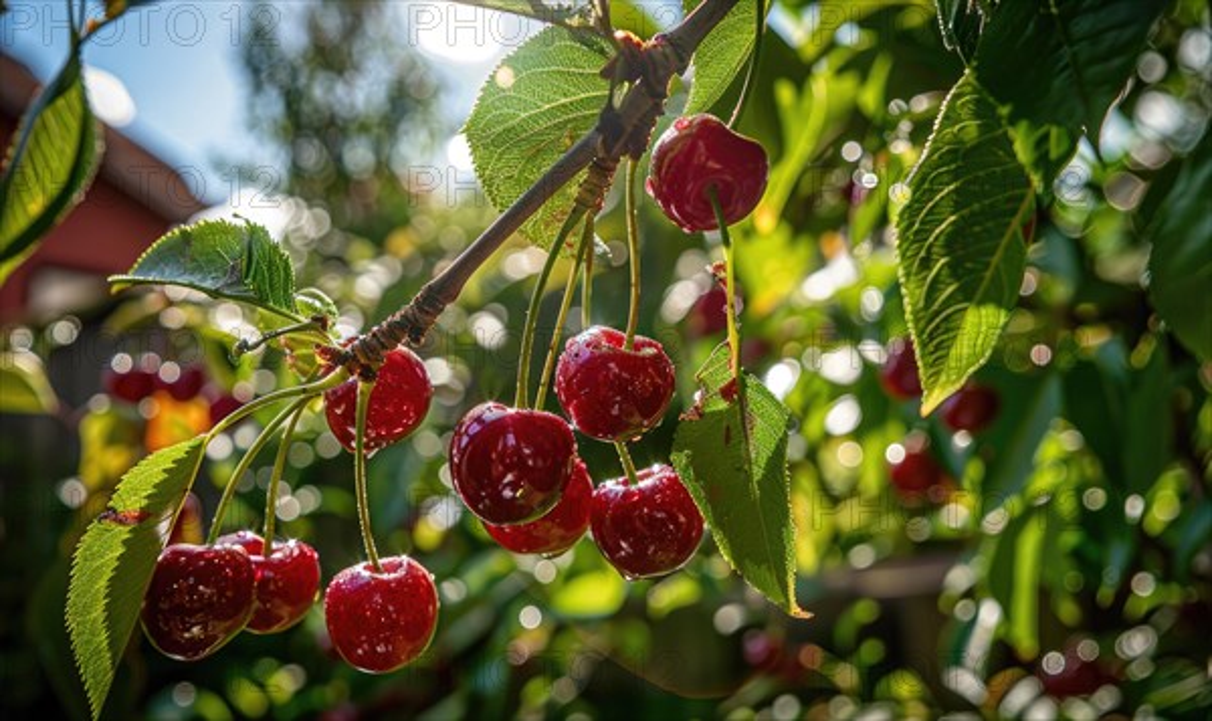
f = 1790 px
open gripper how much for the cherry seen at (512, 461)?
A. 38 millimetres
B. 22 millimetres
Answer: B
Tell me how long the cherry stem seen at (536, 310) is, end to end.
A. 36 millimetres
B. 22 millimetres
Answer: A
